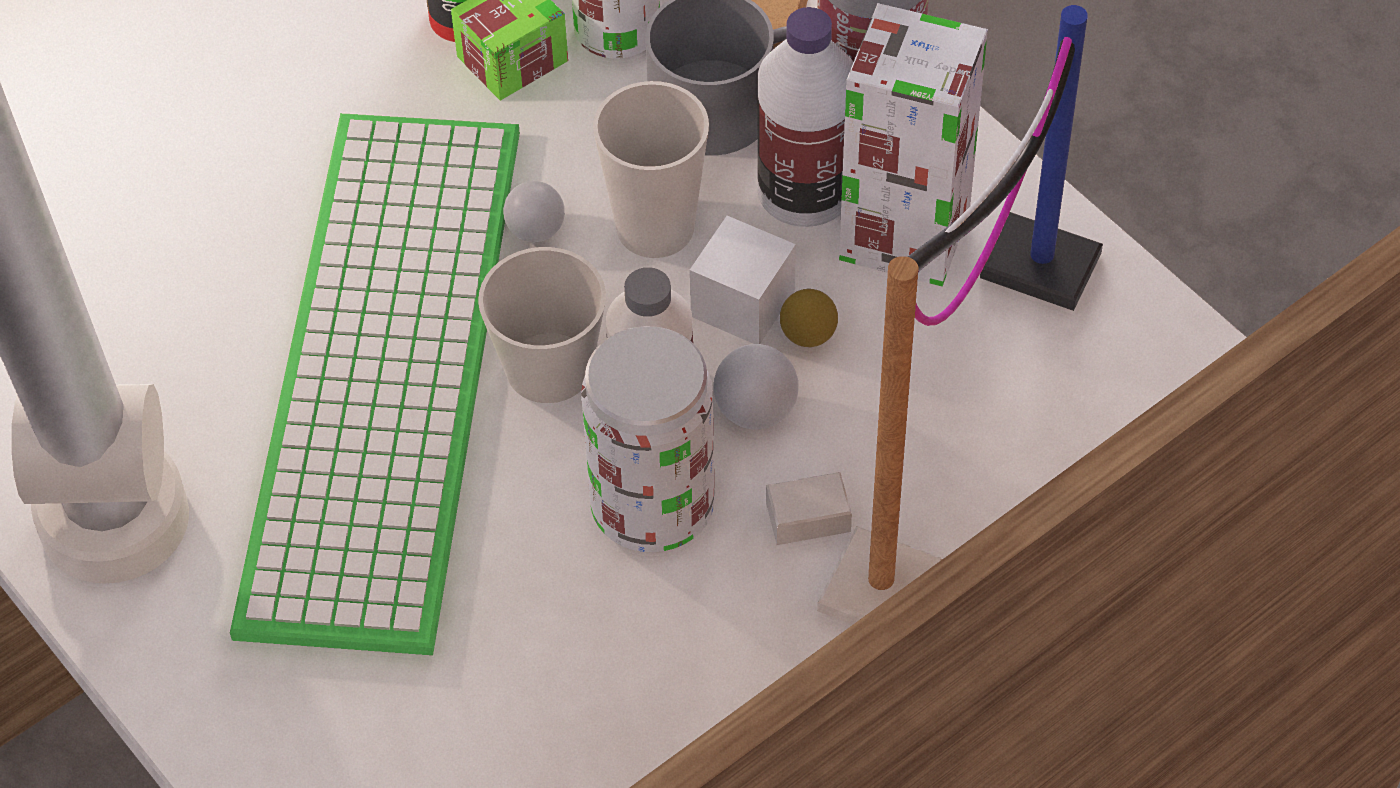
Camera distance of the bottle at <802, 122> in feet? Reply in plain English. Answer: Somewhere near 6.4 feet.
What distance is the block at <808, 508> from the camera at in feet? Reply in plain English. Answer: 6.2 feet, roughly.
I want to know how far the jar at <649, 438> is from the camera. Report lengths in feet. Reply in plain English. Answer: Close to 5.9 feet.
